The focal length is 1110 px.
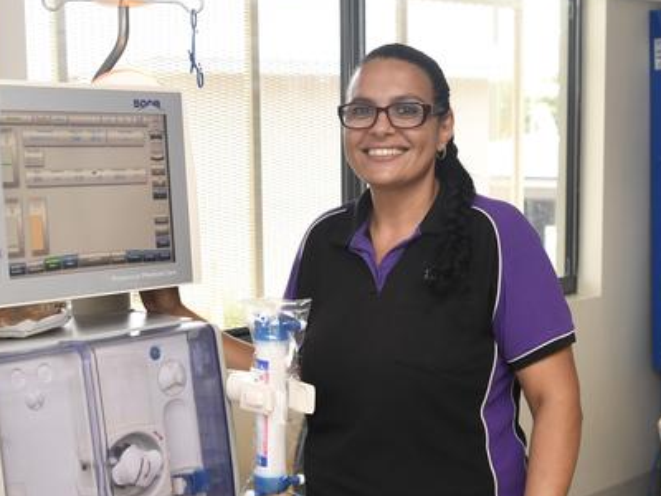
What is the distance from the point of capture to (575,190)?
14.3 ft

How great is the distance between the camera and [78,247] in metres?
1.66

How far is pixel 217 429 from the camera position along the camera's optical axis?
5.80 ft

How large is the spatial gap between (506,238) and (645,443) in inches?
124

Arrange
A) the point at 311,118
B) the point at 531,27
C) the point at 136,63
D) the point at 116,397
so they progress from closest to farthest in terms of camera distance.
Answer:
the point at 116,397 → the point at 136,63 → the point at 311,118 → the point at 531,27

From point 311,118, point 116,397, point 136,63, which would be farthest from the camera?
point 311,118

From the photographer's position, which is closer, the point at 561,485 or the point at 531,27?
the point at 561,485

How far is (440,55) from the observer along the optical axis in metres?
3.84

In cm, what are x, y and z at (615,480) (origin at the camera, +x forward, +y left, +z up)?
(446, -115, -94)

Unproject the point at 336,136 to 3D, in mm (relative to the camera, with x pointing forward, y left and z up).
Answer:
(3486, -18, 349)

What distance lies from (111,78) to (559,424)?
0.88m

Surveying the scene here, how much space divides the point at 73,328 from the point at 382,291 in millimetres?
481

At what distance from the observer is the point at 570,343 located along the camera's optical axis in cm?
171

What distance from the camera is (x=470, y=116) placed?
157 inches

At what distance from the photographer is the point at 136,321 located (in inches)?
69.5

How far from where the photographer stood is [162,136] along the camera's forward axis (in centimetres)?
177

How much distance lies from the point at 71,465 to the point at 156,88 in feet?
1.96

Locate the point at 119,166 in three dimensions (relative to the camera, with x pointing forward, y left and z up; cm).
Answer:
(170, 32, 12)

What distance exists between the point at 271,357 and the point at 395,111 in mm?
422

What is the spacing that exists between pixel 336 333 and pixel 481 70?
2.46 meters

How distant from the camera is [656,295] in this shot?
444cm

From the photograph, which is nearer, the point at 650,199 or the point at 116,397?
the point at 116,397

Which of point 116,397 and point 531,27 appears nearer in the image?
point 116,397
